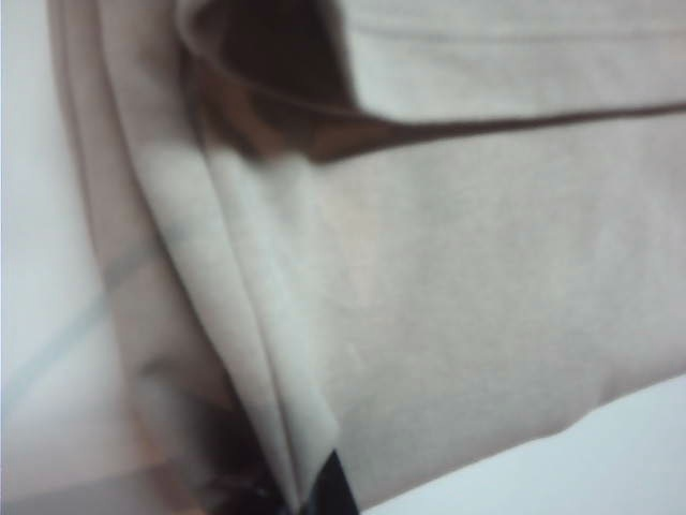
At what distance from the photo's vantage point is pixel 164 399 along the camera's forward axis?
0.339 ft

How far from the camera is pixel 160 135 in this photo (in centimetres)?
10.2

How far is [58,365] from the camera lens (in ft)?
0.322

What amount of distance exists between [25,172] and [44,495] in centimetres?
6.5

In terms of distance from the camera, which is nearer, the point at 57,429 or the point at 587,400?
the point at 57,429

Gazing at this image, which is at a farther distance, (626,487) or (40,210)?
(626,487)

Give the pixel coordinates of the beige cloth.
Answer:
(461, 279)

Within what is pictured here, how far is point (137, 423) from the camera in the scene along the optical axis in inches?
4.08

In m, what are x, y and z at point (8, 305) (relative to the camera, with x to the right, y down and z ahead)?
(-0.067, 0.009, 0.095)

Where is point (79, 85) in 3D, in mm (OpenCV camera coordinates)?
(-54, -34, 97)

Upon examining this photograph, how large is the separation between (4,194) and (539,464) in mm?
151

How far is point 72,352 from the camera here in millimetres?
99

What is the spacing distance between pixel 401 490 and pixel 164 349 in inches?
2.82

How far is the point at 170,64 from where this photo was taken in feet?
0.335

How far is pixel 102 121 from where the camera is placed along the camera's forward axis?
0.099 meters

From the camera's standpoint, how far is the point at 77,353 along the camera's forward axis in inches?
3.91
